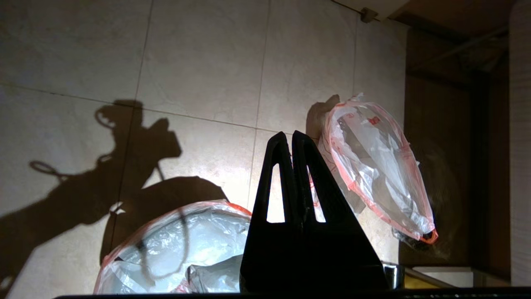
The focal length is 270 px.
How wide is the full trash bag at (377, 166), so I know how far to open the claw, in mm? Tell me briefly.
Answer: 169 mm, roughly.
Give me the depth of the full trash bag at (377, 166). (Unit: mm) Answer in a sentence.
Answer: The full trash bag at (377, 166) sits about 617 mm away.
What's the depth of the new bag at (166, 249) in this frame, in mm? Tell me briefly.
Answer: Depth: 402 mm.
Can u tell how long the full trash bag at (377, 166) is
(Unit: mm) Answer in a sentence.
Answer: It comes to about 349 mm.
